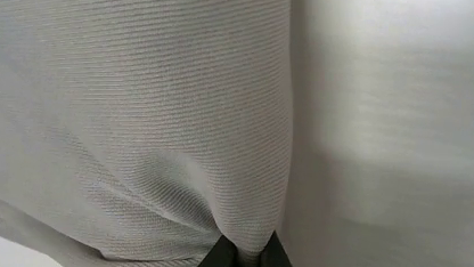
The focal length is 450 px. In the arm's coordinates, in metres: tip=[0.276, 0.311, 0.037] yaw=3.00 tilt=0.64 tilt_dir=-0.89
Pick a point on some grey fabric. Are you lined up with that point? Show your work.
Grey fabric: pixel (99, 85)
Spot straight below the gripper: (285, 206)
Offset right in the picture ≈ -0.050 m
Offset up in the picture ≈ 0.047 m
Picture right, in the arm's axes = (cos(yaw), sin(yaw)) = (cos(3.00), sin(3.00)) = (-0.990, 0.141)
Picture up, in the arm's axes = (-sin(yaw), cos(yaw)) = (-0.141, -0.990)
Move = offset right × picture right + offset up × picture up = -0.050 × (-0.990, 0.141) + 0.047 × (-0.141, -0.990) = (0.043, -0.054) m
Goal = tip + move = (0.276, 0.311) + (0.043, -0.054) = (0.319, 0.257) m
Length of the move = √(0.043² + (-0.054)²) = 0.069 m
Lined up (within 0.02 m)? 0.069 ≥ 0.02, so no
